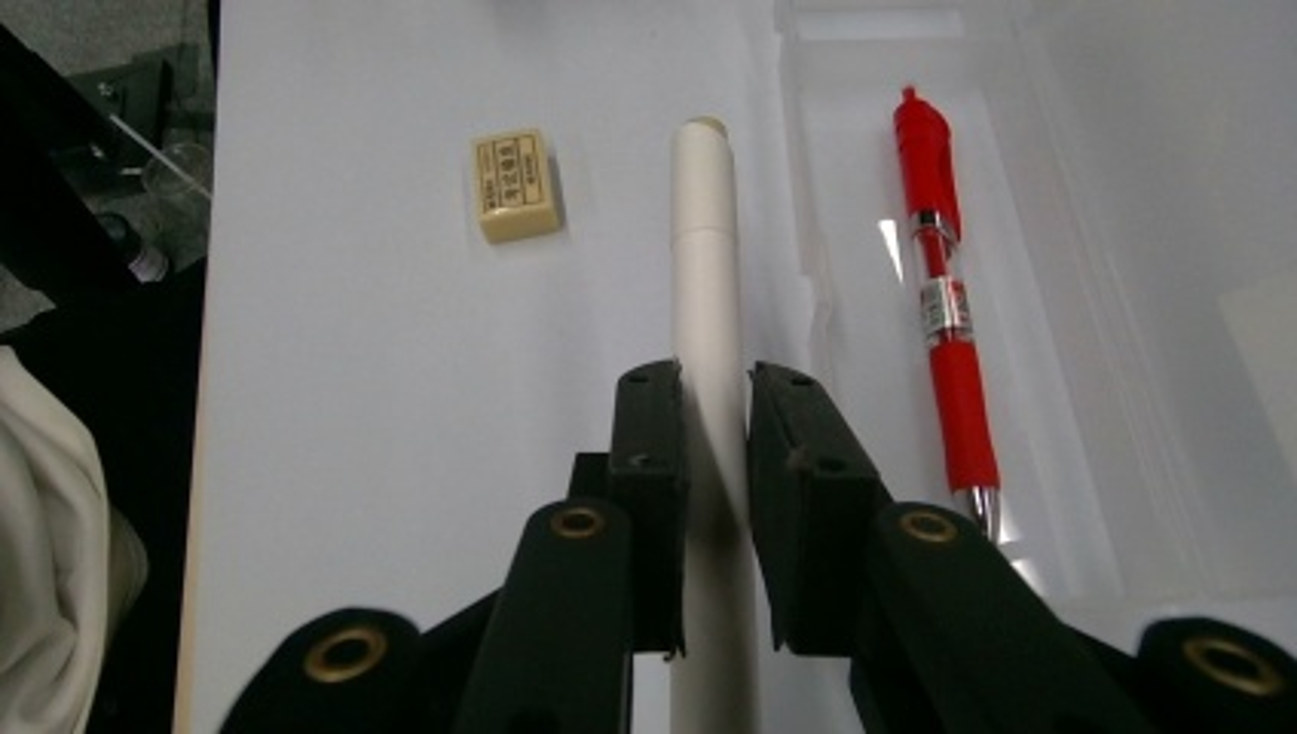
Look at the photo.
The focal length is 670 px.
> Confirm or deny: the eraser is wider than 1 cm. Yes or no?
Yes
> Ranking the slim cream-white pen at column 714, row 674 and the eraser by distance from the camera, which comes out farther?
eraser
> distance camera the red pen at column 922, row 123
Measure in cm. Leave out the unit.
20.5
